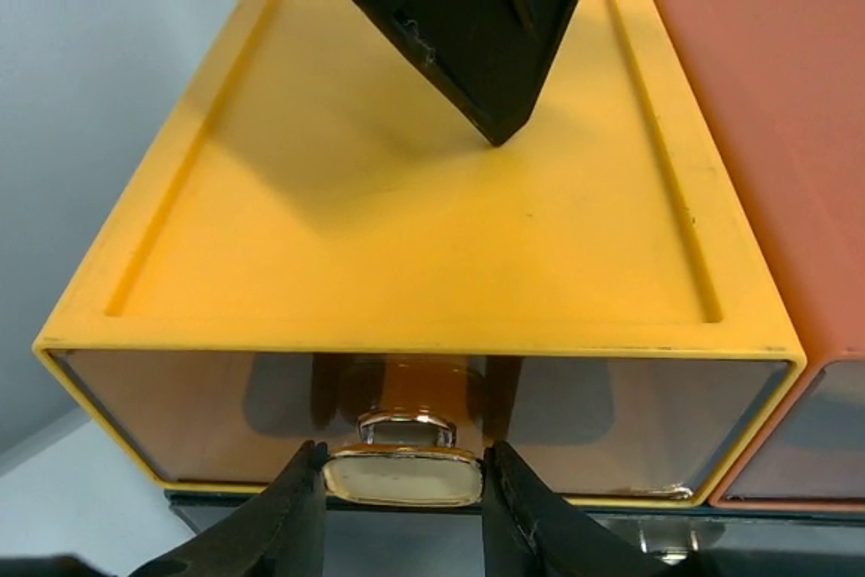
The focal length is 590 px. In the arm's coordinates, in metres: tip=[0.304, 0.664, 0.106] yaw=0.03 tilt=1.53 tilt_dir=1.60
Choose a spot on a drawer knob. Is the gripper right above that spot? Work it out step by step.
Drawer knob: at (403, 484)
Where the gripper would land: (401, 457)
Offset right in the image ≈ 0.001 m
Offset up in the image ≈ -0.014 m
Image right, in the arm's axes = (cos(yaw), sin(yaw)) = (cos(0.03), sin(0.03)) = (1.000, 0.030)
Image up, in the arm's axes = (-sin(yaw), cos(yaw)) = (-0.030, 1.000)
Move = offset right · image right + offset up · image up = 0.001 · (1.000, 0.030) + (-0.014) · (-0.030, 1.000) = (0.001, -0.014) m
Target = tip + move = (0.304, 0.664) + (0.001, -0.014) = (0.305, 0.650) m
Distance to move = √(0.001² + (-0.014)²) = 0.014 m
Lined up (within 0.02 m)? 0.014 < 0.02, so yes
